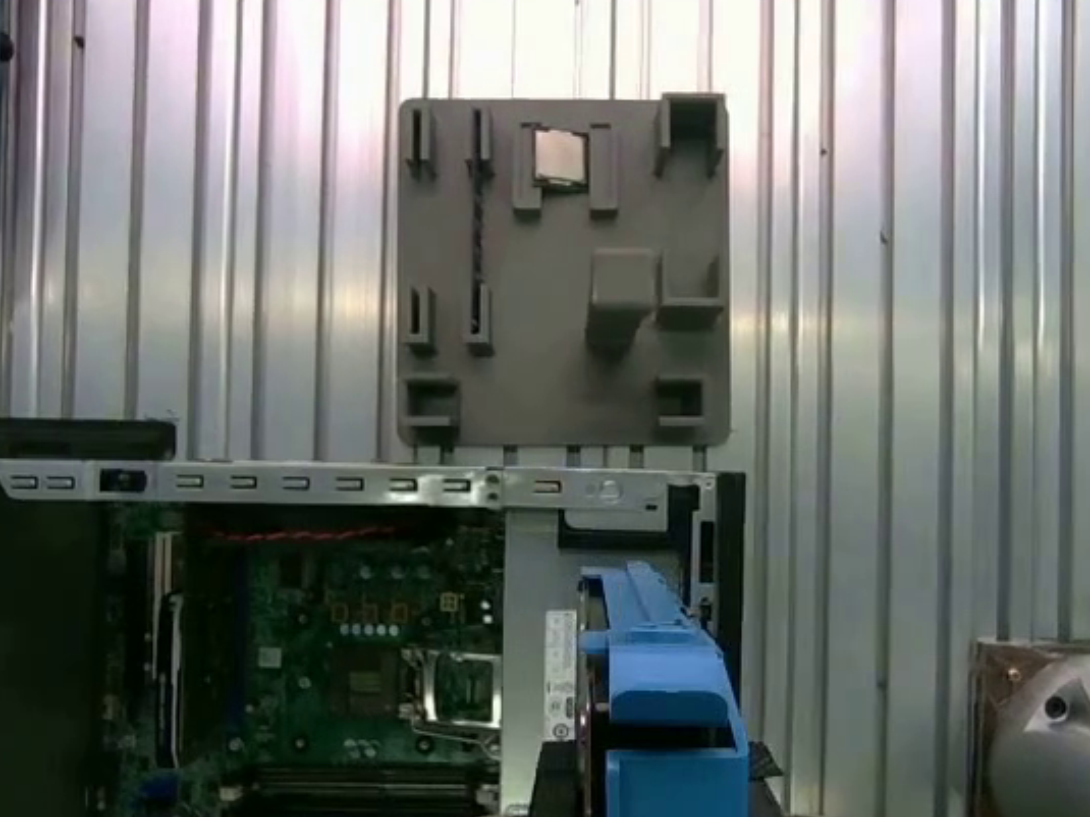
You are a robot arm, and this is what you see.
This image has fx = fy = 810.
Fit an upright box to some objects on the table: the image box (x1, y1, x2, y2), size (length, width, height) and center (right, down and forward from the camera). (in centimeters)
gray plastic fixture board: [395, 94, 729, 446], [21.2, 20.4, 14.8], [1.0, -9.1, 44.9] cm

